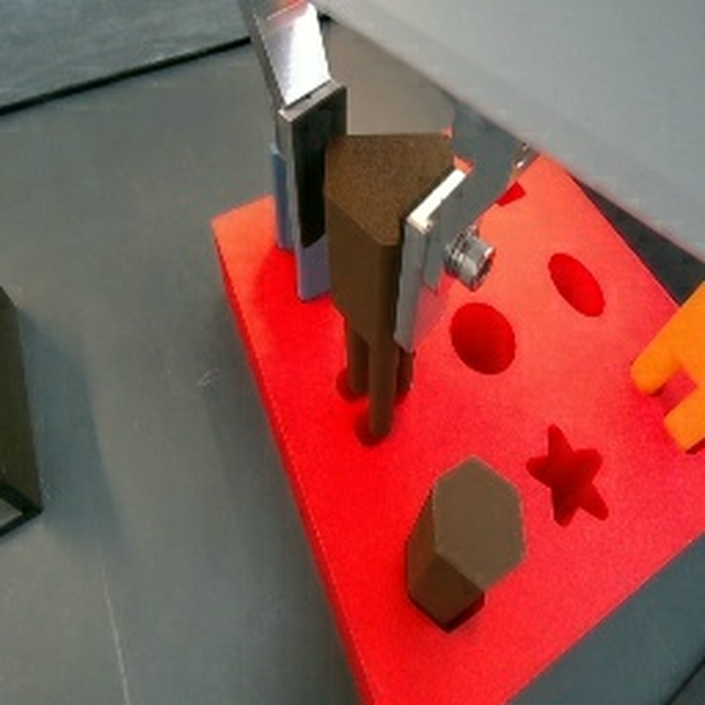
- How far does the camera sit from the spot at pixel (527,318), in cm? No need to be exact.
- 24 centimetres
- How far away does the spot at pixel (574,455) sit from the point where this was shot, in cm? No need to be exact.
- 21 centimetres
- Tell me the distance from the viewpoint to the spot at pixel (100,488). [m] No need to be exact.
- 0.24 metres
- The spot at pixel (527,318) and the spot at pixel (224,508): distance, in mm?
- 186 millimetres
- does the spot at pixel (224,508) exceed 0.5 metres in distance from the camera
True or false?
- False
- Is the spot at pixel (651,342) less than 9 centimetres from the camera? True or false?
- False
